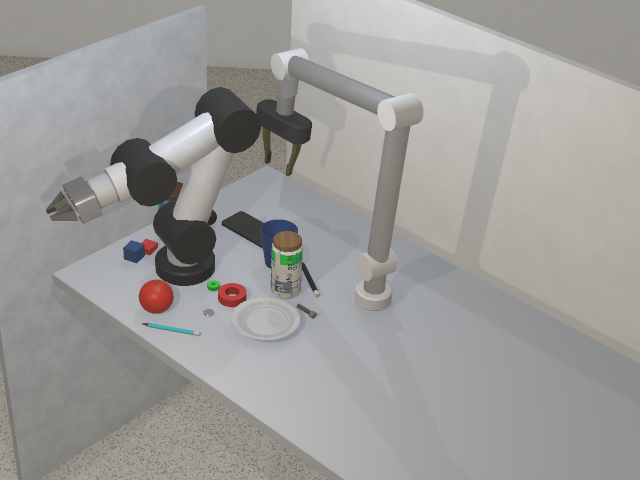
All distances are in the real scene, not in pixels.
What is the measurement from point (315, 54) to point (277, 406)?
96.6 cm

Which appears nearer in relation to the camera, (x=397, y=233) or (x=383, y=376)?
(x=383, y=376)

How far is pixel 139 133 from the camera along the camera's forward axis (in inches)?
113.43

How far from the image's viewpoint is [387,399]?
223.2 cm

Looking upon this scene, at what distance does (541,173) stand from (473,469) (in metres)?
0.695

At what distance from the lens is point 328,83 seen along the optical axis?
2.367m

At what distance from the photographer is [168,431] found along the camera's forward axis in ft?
10.934

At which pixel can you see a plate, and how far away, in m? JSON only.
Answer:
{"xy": [265, 318], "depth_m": 2.414}

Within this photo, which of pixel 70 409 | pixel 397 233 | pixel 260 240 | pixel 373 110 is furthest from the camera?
pixel 70 409

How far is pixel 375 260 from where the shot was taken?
239.7cm

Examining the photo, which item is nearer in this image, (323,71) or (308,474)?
(323,71)

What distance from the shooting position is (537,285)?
8.464ft

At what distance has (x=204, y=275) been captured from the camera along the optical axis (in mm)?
2503

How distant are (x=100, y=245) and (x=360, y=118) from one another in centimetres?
76.0

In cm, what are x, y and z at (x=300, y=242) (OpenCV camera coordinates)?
(-4.1, 0.5, 241.5)

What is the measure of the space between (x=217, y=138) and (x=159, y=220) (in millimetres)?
258

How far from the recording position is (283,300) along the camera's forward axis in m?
2.449

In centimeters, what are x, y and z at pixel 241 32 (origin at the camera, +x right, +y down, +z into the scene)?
(-35.9, -94.9, 519.8)
